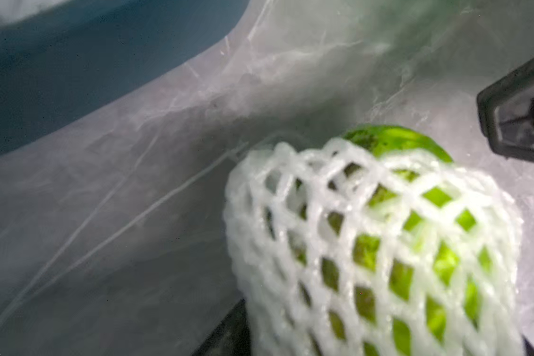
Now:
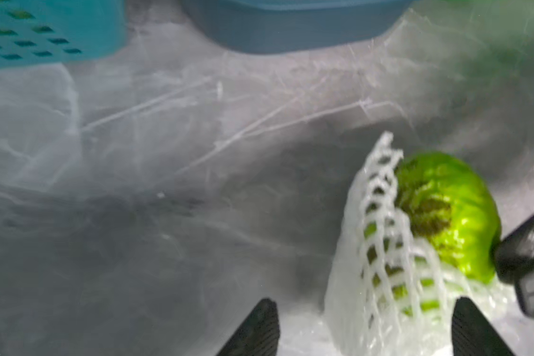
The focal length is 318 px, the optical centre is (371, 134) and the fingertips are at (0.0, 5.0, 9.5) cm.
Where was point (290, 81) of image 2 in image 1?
[93, 167]
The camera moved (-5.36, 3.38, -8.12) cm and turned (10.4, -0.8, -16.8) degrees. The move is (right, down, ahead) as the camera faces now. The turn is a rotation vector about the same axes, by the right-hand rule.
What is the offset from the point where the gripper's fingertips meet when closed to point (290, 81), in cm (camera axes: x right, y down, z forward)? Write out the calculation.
Match in image 1: (93, 167)
Lens distortion: small
Without the rotation = (93, 167) rotated by (-10.4, 0.8, 16.8) degrees = (91, 143)
Parallax in x = 91 − 290 = -199 px
Pixels from centre = 91 − 371 = -280 px
Depth = (focal length × move right − pixels from centre × move ahead) ÷ parallax = (318 × (-5.36) − (-280) × (-8.12)) ÷ (-199) = (-1704.48 − 2273.6) ÷ (-199) = -3978.08 ÷ (-199) = 20.0 cm
Right of the camera ≈ -5.0 cm
Down from the camera ≈ -3.1 cm
From the fingertips = (right, down, depth) − fingertips = (-5.0, -3.1, 20.0) − (0.0, 5.0, 9.5) = (-5.0, -8.1, 10.5) cm
If I closed now, would that point be between the fingertips? no
